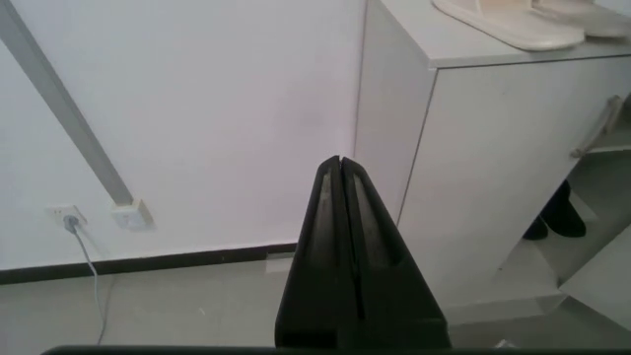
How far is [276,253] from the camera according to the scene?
1.05 meters

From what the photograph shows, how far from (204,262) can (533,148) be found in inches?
36.80

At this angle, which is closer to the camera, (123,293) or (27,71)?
(27,71)

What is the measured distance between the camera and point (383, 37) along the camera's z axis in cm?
49.6

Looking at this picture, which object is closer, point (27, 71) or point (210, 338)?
point (27, 71)

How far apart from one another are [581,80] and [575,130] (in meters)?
0.09

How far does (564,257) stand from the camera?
2.669 ft

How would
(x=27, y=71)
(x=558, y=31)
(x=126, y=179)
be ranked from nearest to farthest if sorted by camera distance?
(x=558, y=31) < (x=27, y=71) < (x=126, y=179)

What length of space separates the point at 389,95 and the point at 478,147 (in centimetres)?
15.0

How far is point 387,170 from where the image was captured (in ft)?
1.78

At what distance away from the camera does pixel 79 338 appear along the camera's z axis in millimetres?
880

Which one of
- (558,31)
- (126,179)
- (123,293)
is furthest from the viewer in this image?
(123,293)

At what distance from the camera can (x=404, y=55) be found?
0.42 m

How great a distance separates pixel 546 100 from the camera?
398 millimetres

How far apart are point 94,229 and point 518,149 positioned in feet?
3.33

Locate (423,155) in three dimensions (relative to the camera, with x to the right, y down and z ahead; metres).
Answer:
(0.152, -0.035, 0.431)

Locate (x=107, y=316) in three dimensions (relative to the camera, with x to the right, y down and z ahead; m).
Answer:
(-0.601, 0.402, 0.947)

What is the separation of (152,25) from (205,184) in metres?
0.39

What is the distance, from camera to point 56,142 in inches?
27.43

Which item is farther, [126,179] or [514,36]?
[126,179]

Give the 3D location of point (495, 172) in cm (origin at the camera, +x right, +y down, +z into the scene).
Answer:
(27.8, -1.4, 47.6)

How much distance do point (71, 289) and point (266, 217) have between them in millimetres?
659

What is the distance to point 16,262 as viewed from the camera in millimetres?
948
